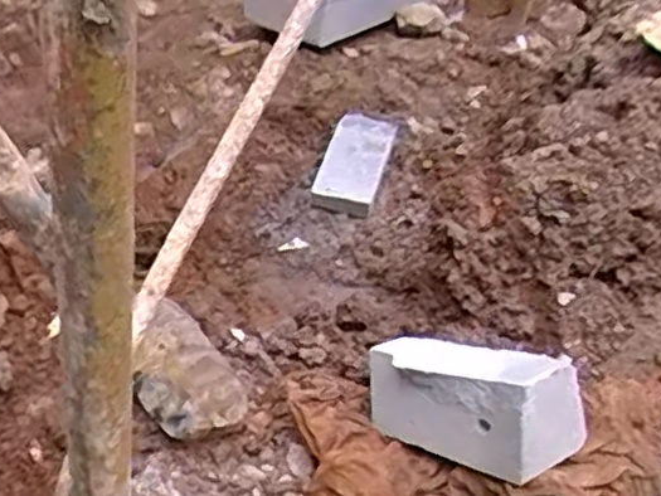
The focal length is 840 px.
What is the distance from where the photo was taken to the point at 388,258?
1.32 meters

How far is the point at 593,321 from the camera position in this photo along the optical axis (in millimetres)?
1049

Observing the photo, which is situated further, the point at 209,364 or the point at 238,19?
the point at 238,19

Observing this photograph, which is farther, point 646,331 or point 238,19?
point 238,19

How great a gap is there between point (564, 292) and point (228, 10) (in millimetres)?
1422

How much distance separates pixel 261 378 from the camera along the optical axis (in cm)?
108.3

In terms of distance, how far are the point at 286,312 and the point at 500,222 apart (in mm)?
326

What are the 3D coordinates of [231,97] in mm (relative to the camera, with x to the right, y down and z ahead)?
(-209, -316, 1761)

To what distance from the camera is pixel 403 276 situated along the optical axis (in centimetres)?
127.8

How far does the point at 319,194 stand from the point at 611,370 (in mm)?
628

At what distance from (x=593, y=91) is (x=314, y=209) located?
50.8cm

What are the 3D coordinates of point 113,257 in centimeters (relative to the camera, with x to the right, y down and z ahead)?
(-11.6, 0.5, 44.7)

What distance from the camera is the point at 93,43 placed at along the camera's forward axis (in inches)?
14.12

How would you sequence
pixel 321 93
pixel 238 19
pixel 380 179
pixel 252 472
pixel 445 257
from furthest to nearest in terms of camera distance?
pixel 238 19 → pixel 321 93 → pixel 380 179 → pixel 445 257 → pixel 252 472

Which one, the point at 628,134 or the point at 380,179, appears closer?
the point at 628,134

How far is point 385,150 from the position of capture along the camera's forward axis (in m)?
1.55

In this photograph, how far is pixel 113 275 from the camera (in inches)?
17.97

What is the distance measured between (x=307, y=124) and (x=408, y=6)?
0.83 meters

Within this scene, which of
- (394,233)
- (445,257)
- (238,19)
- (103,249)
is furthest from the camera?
(238,19)

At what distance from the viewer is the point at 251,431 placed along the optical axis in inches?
40.11

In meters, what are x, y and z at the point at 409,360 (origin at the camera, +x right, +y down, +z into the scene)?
(0.087, 0.124, 0.933)

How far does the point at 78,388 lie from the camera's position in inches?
19.89

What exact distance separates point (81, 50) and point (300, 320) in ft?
2.62
